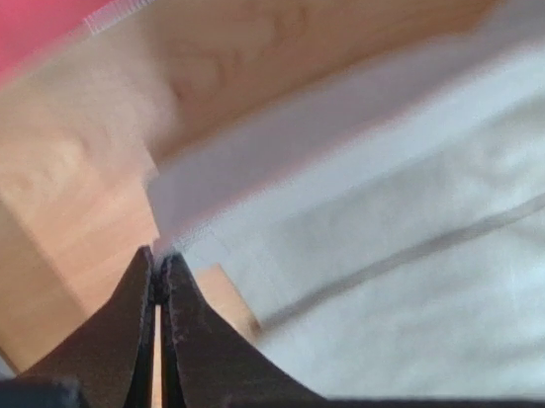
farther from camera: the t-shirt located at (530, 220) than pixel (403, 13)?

yep

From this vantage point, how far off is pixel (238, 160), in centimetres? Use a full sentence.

Pixel (238, 160) sits 25.6 cm from the camera.

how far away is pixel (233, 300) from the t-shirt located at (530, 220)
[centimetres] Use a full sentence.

Going straight from the t-shirt located at (530, 220) to pixel (233, 300) covers 12.9 cm.

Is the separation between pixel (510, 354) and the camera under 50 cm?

yep

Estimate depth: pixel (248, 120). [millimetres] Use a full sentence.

Looking through the camera, pixel (248, 120) is about 256 mm away.

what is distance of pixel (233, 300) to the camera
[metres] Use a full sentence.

In this image, the depth of pixel (233, 300) is roughly 0.294 m.

